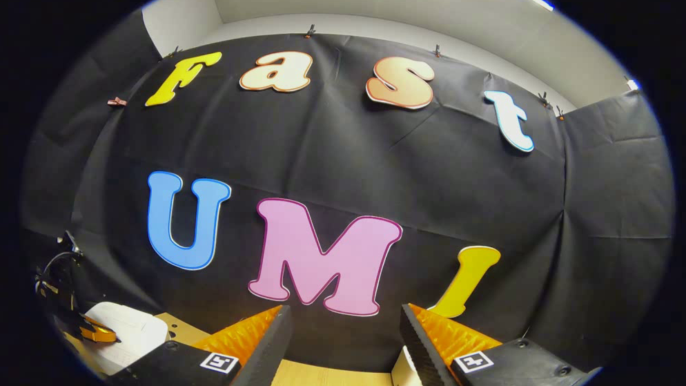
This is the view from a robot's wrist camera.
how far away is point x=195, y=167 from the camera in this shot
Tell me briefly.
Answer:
Point x=195, y=167 sits 0.534 metres from the camera.
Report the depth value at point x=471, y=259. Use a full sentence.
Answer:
Seen from the camera, point x=471, y=259 lies at a depth of 0.532 metres.
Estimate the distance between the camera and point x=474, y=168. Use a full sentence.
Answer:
The distance between the camera and point x=474, y=168 comes out to 0.569 metres.
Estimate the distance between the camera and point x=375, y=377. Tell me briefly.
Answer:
Point x=375, y=377 lies at roughly 0.508 metres from the camera.
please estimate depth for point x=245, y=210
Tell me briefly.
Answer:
Point x=245, y=210 sits 0.534 metres from the camera.
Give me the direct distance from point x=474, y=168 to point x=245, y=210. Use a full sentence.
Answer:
A straight line from point x=474, y=168 to point x=245, y=210 would be 0.659 metres long.
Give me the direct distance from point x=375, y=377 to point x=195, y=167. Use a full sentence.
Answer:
Measured in 3D, the distance from point x=375, y=377 to point x=195, y=167 is 0.988 metres.
